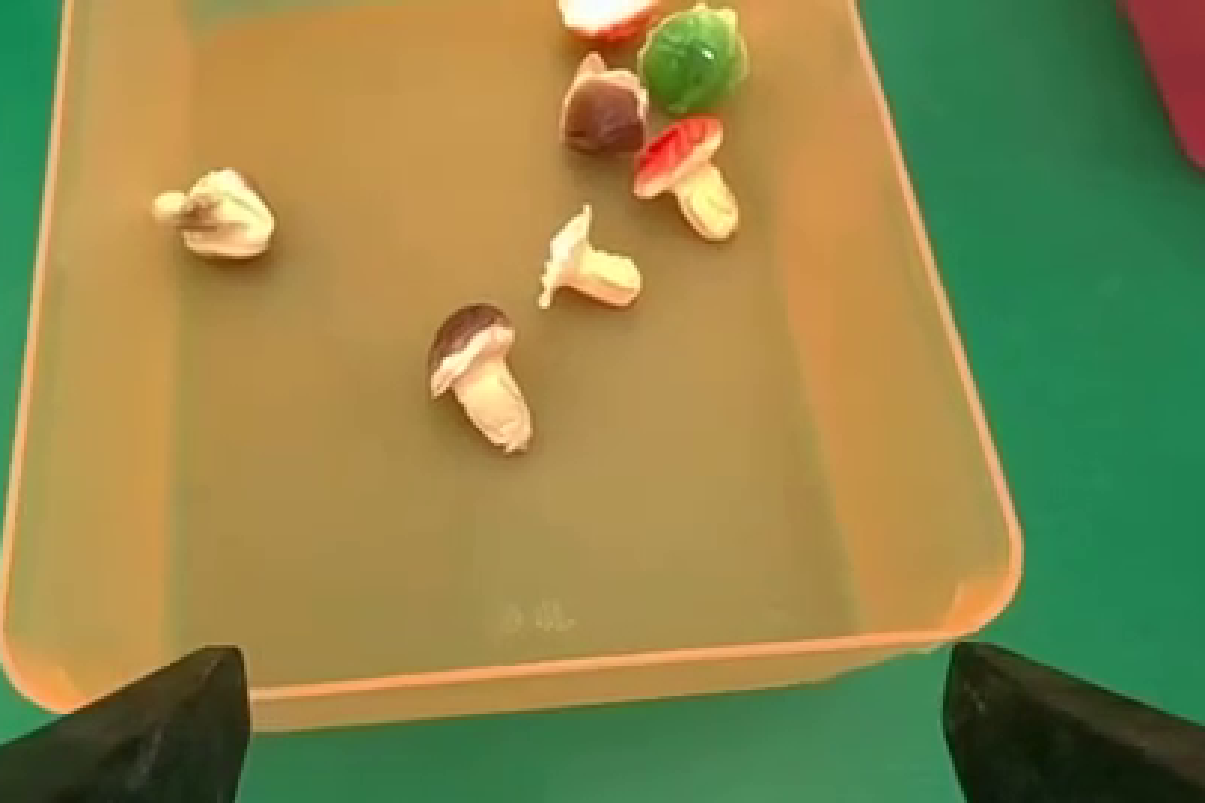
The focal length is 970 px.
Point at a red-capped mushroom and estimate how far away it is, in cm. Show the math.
Location: (676, 168)
Endpoints: (672, 127), (690, 223)
Apparent size = √((690 - 672)² + (223 - 127)²) = 98 px
Physical size ≈ 2.8 cm
Depth = focal length × physical size / apparent size = 970 × 2.8 / 98 = 27.7 cm
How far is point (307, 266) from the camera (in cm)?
27.9
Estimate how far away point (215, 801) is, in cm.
9.7
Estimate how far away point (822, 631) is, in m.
0.230
